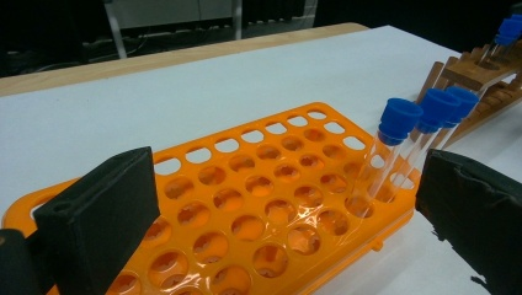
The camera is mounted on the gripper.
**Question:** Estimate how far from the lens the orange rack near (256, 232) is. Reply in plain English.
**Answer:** Roughly 151 mm.

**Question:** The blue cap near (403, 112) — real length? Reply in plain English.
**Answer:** It's about 23 mm long.

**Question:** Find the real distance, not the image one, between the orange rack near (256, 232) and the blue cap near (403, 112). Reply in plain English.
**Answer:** Roughly 98 mm in a straight line.

